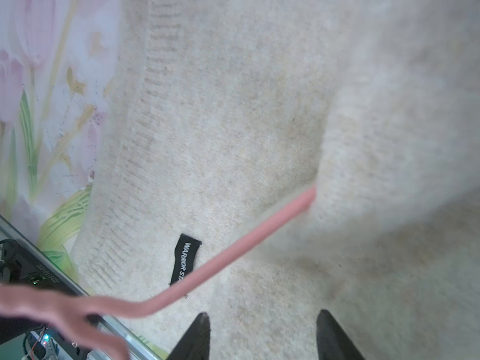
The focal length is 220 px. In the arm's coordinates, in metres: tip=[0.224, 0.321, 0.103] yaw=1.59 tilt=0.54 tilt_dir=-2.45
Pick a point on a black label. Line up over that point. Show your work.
Black label: pixel (187, 246)
Where the gripper would land: (293, 273)
Error right in the image: about -0.086 m
Error up in the image: about 0.010 m
Image right, in the arm's axes = (cos(yaw), sin(yaw)) = (cos(1.59), sin(1.59)) = (-0.019, 1.000)
Image up, in the arm's axes = (-sin(yaw), cos(yaw)) = (-1.000, -0.019)
Move = error right * image right + error up * image up = -0.086 * (-0.019, 1.000) + 0.010 * (-1.000, -0.019) = (-0.008, -0.086) m
New position = tip + move = (0.224, 0.321) + (-0.008, -0.086) = (0.216, 0.235) m
Length of the move = sqrt((-0.008)^2 + (-0.086)^2) = 0.086 m
Lined up before moving (within 0.02 m)? 0.086 >= 0.02, so no
